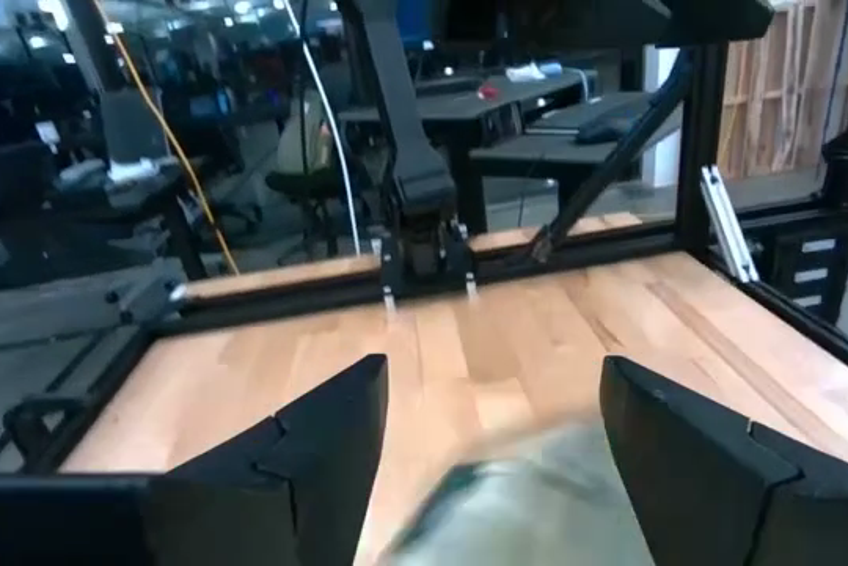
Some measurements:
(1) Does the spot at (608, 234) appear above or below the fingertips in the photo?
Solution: Above
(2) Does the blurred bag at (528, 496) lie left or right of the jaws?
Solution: Right
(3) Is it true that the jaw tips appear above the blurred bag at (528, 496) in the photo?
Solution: Yes
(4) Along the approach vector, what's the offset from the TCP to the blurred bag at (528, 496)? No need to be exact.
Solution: 20cm
